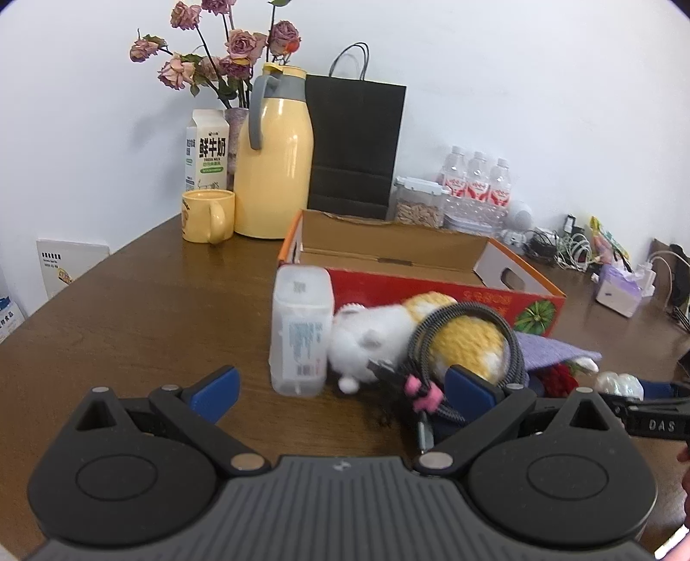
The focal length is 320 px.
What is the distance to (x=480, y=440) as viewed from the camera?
2.61 inches

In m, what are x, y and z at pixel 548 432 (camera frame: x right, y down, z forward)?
(0.052, 0.036, 0.064)

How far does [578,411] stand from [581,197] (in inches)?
38.93

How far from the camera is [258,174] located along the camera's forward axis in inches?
19.91

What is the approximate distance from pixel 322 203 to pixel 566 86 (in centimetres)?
78.7

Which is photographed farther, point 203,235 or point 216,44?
point 216,44

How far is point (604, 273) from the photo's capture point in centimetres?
53.1

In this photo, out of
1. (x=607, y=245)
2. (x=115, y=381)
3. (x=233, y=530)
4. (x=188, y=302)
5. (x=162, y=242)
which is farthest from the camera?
(x=607, y=245)

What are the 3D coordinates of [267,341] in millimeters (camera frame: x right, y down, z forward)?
(-72, 49, 297)

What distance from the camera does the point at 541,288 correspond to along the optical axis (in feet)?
1.19

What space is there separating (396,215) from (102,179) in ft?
2.82

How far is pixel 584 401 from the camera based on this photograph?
0.07 m

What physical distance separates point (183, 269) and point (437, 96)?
2.240 ft

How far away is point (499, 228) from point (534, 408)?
77.9cm

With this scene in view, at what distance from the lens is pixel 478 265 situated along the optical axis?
537 mm

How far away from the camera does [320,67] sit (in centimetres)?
63.8

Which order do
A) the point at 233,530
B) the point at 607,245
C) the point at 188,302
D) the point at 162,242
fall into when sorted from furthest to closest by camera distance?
the point at 607,245 > the point at 162,242 > the point at 188,302 > the point at 233,530

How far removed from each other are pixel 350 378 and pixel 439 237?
359mm

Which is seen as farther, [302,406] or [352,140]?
[352,140]

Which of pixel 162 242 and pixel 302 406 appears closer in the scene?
pixel 302 406

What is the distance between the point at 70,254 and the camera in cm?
82.0

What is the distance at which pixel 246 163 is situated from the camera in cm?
50.2

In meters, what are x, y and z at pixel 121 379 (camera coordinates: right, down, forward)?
(-0.182, 0.075, 0.212)
